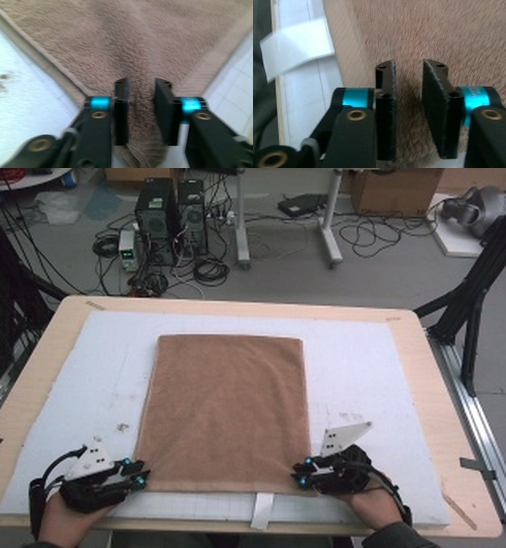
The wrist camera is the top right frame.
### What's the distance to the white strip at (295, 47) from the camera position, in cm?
15.1 centimeters

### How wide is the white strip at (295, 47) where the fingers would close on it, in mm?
48 millimeters

